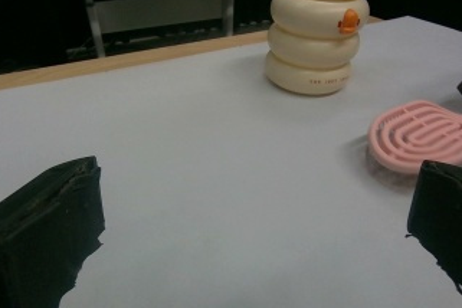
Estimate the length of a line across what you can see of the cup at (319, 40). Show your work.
Real size ≈ 9.9 cm
Edges: (267, 35), (359, 44)
Size in pixels = √((359 - 267)² + (44 - 35)²) = 92 px
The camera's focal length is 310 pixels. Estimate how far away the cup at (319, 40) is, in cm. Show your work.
Depth = focal length × real size / size in pixels = 310 × 9.9 / 92 = 33.4 cm
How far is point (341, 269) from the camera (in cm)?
19.2
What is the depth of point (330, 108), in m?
0.340
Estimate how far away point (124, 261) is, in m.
0.192
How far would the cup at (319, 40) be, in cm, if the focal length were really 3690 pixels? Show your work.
Depth = focal length × real size / size in pixels = 3690 × 9.9 / 92 = 397.1 cm
